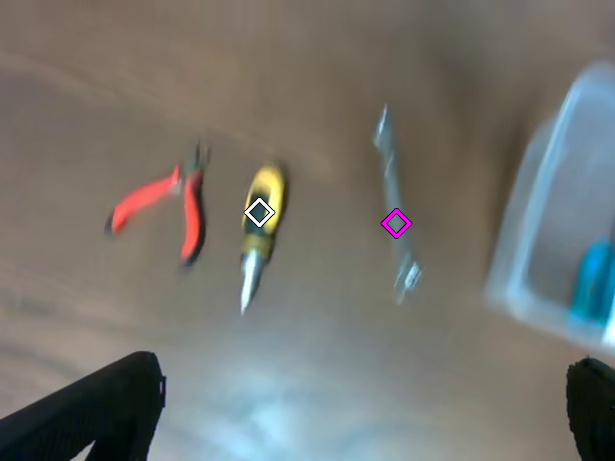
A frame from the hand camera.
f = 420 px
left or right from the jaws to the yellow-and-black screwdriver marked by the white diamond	left
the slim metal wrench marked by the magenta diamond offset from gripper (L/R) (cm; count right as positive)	2.7
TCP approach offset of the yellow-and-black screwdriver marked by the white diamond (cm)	25.2
